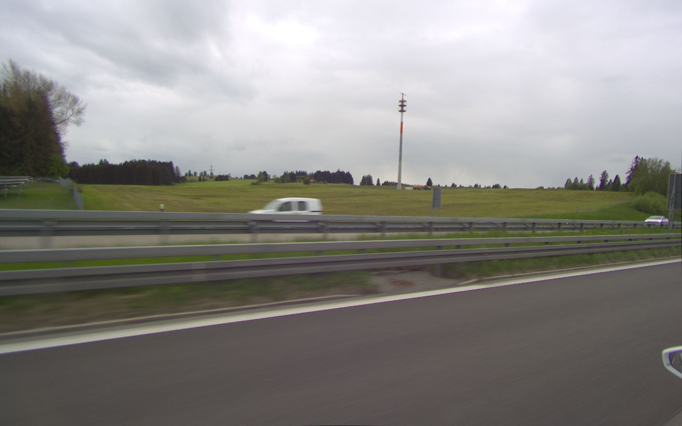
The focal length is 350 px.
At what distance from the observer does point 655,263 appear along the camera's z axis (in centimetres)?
1239

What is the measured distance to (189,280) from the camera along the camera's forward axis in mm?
5452

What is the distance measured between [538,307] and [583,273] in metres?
5.28

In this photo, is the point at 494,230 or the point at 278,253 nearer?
the point at 278,253

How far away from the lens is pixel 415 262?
25.7 feet

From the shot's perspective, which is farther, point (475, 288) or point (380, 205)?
point (380, 205)

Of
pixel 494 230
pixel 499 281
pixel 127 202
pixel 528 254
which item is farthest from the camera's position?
pixel 127 202

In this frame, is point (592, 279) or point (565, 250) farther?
point (565, 250)

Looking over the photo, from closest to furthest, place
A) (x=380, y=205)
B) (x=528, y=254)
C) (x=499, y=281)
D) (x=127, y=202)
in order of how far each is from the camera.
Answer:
1. (x=499, y=281)
2. (x=528, y=254)
3. (x=127, y=202)
4. (x=380, y=205)

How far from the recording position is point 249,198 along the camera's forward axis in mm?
75308

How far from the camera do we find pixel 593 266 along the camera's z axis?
11226 millimetres

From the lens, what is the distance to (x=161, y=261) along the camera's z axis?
6.23m

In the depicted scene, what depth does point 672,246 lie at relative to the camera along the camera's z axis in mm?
15490

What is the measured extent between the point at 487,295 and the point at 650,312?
248cm

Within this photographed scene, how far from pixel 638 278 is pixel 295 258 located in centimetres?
907

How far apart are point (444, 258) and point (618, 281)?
4442mm

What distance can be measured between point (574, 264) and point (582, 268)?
217 mm

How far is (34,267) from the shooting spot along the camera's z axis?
5.61 metres

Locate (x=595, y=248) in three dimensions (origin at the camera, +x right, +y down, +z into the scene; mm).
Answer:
(8652, 1098, 12022)

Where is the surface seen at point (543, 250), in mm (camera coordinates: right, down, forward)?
(6085, 1018, 10661)

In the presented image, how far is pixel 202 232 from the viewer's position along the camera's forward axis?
8.42 metres

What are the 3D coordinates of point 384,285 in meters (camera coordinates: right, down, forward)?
(0.87, 1.44, 7.48)

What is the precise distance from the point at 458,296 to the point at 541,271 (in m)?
4.54
